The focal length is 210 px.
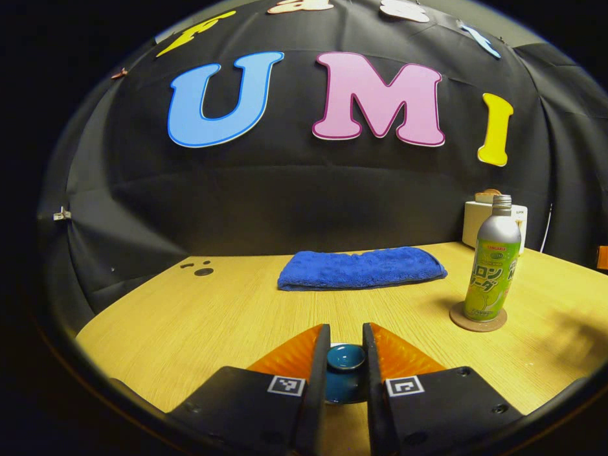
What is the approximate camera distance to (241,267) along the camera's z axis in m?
0.515

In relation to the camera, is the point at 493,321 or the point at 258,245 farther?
the point at 258,245

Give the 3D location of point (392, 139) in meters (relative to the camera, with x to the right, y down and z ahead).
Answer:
(0.218, -0.267, 0.456)

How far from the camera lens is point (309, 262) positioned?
0.462 meters

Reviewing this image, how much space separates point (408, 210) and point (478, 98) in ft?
1.848

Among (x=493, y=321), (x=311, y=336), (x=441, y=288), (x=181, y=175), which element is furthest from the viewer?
(x=181, y=175)

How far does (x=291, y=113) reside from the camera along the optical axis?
43.7 centimetres

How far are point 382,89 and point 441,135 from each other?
0.228 m

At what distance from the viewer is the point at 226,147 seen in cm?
45.9

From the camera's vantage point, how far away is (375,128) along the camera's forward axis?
17.56 inches

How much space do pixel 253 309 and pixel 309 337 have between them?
8.95 inches

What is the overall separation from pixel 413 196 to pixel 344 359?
0.534m

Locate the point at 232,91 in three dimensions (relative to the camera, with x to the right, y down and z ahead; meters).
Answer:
(-0.213, -0.394, 0.401)

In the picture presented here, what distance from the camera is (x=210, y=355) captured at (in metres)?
0.194

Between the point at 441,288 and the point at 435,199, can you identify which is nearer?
the point at 441,288

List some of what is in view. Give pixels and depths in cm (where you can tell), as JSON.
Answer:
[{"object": "water bottle", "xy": [493, 266]}, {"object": "blue teacup lid", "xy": [346, 358], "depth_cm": 10.1}, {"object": "wooden counter", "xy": [205, 331], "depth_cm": 24.8}, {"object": "folded blue towel", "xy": [360, 267], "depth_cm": 40.5}]

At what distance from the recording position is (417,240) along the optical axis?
55.7cm

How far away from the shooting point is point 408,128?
1.437 feet
